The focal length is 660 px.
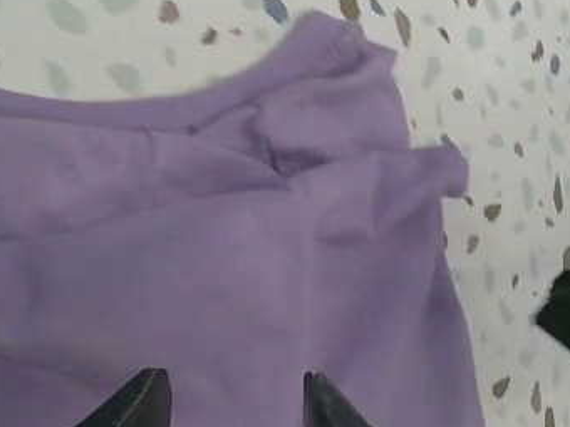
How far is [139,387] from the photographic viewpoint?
0.125 m

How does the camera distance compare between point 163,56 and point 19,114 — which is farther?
point 163,56

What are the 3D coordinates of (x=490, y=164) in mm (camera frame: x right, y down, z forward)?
(126, -29, 407)

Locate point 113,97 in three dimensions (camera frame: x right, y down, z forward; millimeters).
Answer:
(-67, -44, 257)

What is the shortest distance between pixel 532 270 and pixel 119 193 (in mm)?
291

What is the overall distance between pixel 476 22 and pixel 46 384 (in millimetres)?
334

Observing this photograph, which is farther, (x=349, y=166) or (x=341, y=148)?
(x=341, y=148)

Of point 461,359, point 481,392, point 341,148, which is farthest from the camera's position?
point 481,392

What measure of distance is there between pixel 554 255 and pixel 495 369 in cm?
10.0

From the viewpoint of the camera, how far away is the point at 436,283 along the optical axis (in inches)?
12.62

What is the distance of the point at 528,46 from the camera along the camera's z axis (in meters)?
0.447

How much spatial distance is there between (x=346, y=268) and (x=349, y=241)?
13 mm

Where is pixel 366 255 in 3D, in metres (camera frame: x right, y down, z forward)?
(0.036, 0.019, 0.292)

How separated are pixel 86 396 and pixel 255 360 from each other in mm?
62

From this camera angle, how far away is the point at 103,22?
258 mm

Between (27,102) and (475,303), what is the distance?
0.883ft

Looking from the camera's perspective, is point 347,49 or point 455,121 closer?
point 347,49

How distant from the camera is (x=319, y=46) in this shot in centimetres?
32.1

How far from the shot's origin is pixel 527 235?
425 mm

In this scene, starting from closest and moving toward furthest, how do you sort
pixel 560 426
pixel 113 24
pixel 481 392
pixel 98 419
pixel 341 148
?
1. pixel 98 419
2. pixel 113 24
3. pixel 341 148
4. pixel 481 392
5. pixel 560 426

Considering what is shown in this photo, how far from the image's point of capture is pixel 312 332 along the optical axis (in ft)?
0.866

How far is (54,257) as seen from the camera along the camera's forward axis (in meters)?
0.201

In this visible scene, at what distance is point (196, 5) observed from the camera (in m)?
0.286
